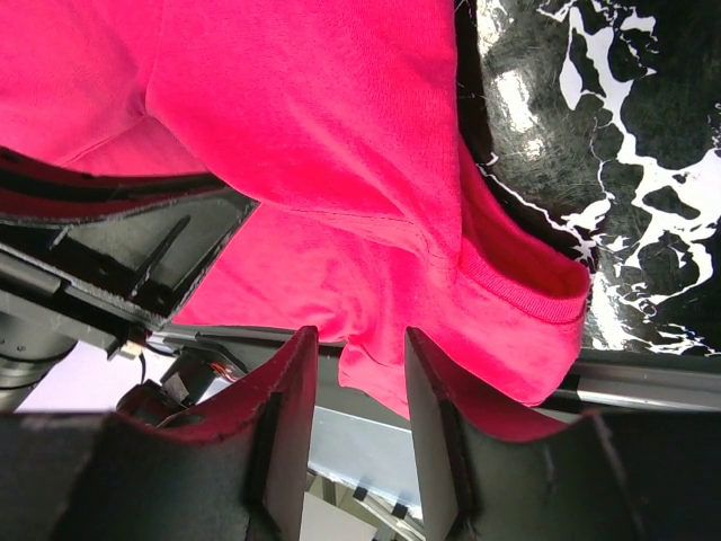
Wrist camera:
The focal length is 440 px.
Is the surface at (572,418) less than 200 millimetres out from the lens?
No
Please report the distance between the lens and the surface at (37,344).
~215 millimetres
What is the depth value of the surface at (329,64)?
~157 millimetres
